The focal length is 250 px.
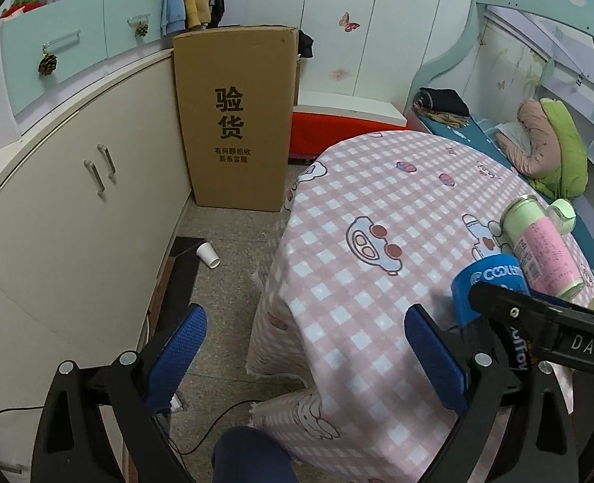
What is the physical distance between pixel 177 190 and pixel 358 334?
1.06m

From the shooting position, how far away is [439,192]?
293 mm

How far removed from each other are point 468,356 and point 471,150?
0.51m

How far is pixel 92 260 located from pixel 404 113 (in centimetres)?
184.4

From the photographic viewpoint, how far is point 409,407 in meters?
0.13

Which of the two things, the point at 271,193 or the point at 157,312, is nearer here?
the point at 157,312

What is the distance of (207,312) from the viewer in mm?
888

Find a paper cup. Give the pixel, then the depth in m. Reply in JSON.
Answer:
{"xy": [207, 253], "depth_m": 1.004}

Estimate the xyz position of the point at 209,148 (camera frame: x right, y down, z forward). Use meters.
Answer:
(-0.370, -0.391, 0.978)

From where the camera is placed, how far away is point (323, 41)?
1.16 meters

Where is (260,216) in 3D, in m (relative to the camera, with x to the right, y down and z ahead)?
(-0.178, -0.121, 1.220)

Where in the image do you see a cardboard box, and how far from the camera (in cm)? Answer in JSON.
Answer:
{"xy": [233, 121], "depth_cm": 88.6}

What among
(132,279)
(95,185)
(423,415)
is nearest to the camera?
(423,415)

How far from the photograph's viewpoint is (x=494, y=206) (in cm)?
29.3

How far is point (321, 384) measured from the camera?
0.478 ft

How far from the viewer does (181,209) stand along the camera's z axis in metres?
1.09

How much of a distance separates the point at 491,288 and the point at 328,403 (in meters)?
0.12

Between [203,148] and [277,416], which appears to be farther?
[203,148]

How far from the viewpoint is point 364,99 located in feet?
4.65

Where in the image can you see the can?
(469, 289)
